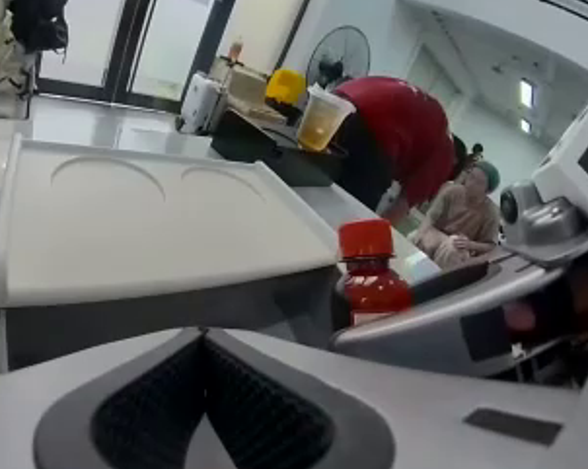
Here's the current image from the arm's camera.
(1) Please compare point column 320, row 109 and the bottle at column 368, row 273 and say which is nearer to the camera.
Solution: the bottle at column 368, row 273
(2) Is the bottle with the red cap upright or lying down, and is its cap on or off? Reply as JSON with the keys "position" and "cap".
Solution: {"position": "upright", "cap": "on"}
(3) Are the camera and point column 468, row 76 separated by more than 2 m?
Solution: yep
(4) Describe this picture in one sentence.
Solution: A tilted view from behind a gripper shows a white tray-like surface, a red-capped bottle and a container of yellowish liquid in a bright room, with a person in red bending over and another person sitting in the background.
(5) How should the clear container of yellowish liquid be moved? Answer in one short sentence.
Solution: Grip it gently around the sides and keep it level so the liquid doesn't spill.
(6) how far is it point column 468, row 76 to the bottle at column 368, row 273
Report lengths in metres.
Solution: 7.582 m
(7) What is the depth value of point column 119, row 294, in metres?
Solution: 0.120 m
